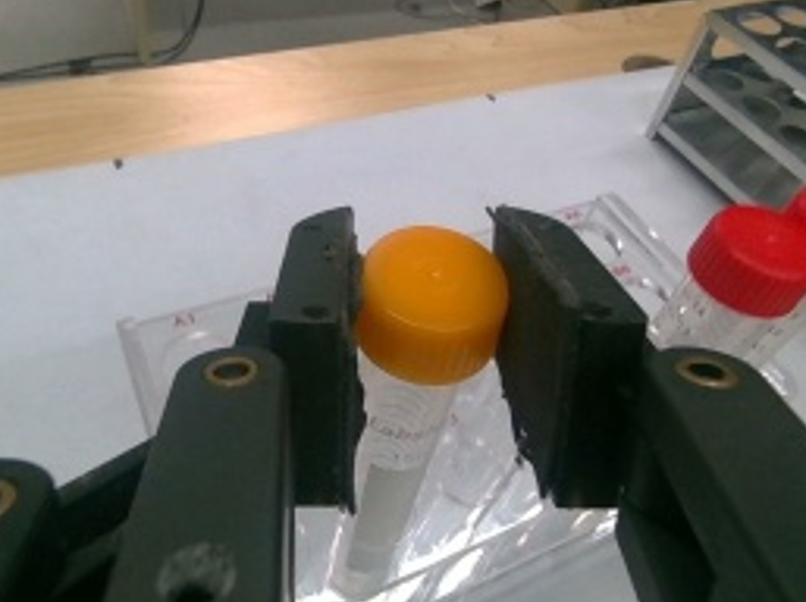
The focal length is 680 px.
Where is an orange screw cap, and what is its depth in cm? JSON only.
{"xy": [434, 280], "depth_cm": 10.0}
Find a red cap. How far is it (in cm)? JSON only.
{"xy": [754, 258], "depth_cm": 12.2}
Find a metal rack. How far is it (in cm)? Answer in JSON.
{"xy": [791, 61], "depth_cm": 28.9}
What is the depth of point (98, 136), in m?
0.352
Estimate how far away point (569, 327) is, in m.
0.078
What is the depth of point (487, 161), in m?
0.338
